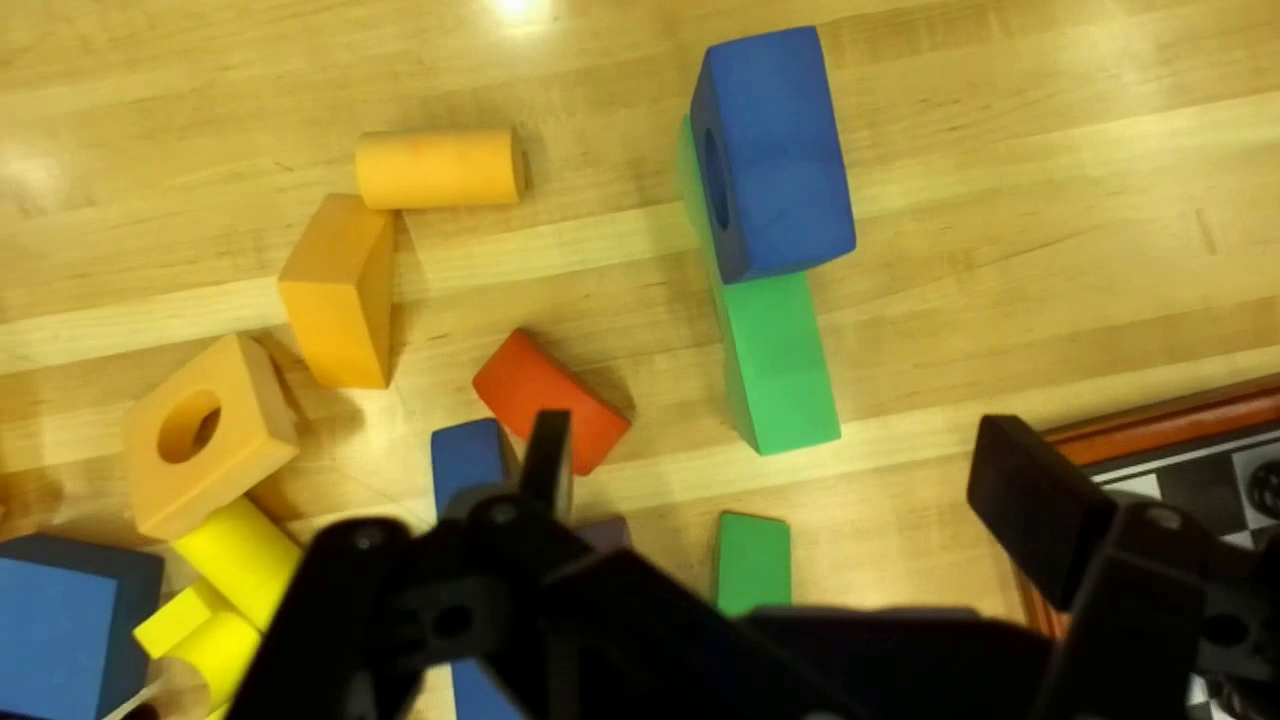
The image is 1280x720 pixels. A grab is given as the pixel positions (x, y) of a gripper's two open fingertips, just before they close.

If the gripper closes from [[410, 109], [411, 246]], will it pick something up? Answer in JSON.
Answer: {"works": true}

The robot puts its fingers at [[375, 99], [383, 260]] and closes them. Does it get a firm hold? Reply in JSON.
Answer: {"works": false, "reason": "blocked"}

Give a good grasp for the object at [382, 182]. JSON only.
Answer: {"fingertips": [[448, 121], [452, 232]]}

